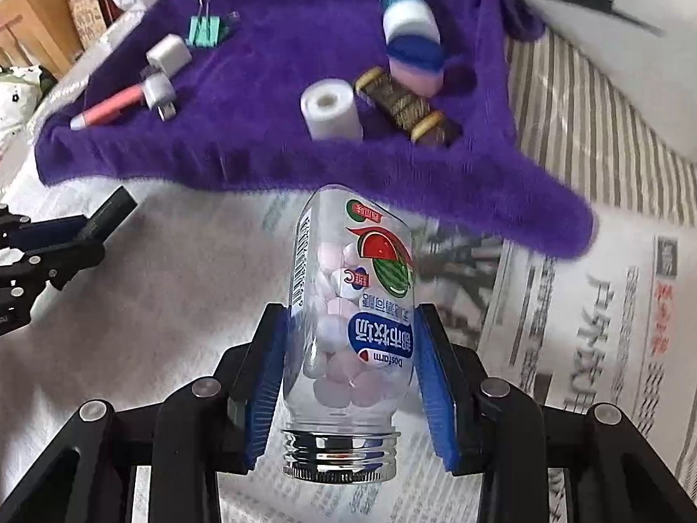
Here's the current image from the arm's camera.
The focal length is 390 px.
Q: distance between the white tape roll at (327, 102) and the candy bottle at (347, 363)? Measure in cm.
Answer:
14.6 centimetres
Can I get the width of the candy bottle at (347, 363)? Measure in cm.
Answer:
3.4 centimetres
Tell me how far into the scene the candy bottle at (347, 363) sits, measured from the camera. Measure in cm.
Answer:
9.3 centimetres
